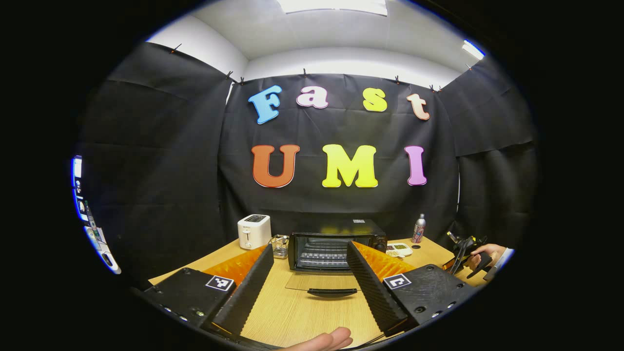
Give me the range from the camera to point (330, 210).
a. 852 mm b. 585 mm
a
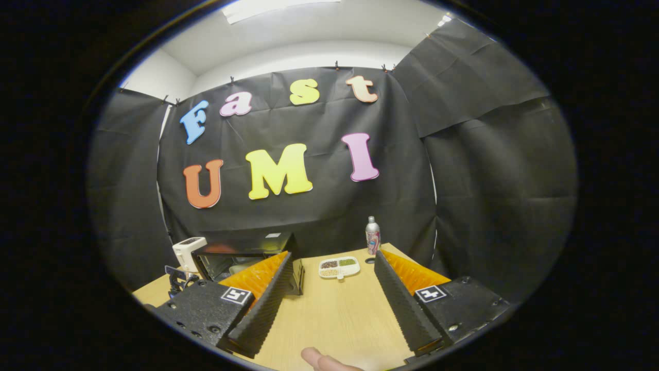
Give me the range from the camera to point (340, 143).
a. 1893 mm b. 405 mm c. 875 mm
c
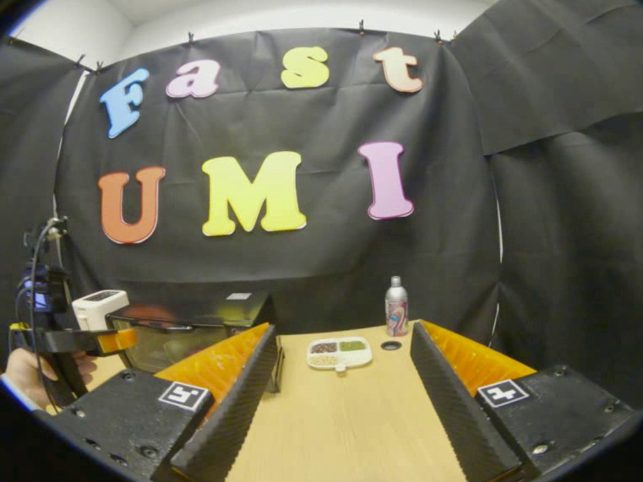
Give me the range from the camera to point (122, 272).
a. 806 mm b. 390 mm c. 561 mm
a
